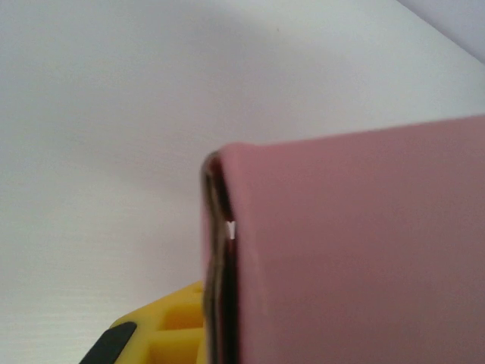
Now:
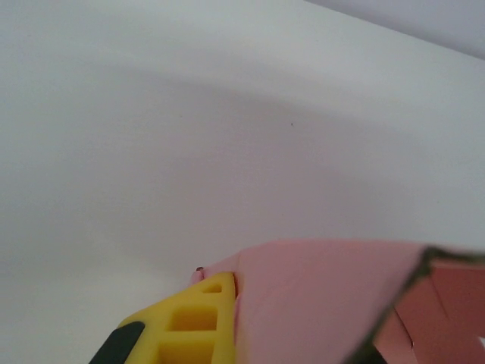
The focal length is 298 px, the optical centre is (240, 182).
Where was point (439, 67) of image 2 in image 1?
[403, 17]
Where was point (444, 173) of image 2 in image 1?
[383, 95]
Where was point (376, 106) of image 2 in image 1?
[344, 29]
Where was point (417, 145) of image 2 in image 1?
[368, 69]
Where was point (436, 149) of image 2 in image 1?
[383, 76]
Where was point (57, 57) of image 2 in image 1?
out of view
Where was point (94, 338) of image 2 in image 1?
[115, 111]
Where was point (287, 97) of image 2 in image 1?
out of view
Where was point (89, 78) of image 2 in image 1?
out of view
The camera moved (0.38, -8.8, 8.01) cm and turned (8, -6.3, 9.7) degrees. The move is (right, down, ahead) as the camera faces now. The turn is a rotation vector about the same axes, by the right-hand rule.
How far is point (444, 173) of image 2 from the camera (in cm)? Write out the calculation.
Same point in image 1: (383, 95)
Lens distortion: small
Without the rotation = (383, 95) rotated by (-8, 6.3, -9.7) degrees = (405, 109)
Shift in y = 109 − 173 = -64 px
Pixels from centre = 109 − 182 = -73 px
Depth = (focal length × move down − pixels from centre × move ahead) / shift = (298 × (-8.8) − (-73) × 8.01) / (-64) = (-2622.4 − (-584.73)) / (-64) = -2037.67 / (-64) = 31.8 cm
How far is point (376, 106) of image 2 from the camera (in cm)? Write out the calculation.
Same point in image 1: (344, 29)
Lens distortion: small
Without the rotation = (344, 29) rotated by (-8, 6.3, -9.7) degrees = (350, 56)
Shift in y = 56 − 106 = -50 px
Pixels from centre = 56 − 182 = -126 px
Depth = (focal length × move down − pixels from centre × move ahead) / shift = (298 × (-8.8) − (-126) × 8.01) / (-50) = (-2622.4 − (-1009.26)) / (-50) = -1613.14 / (-50) = 32.3 cm
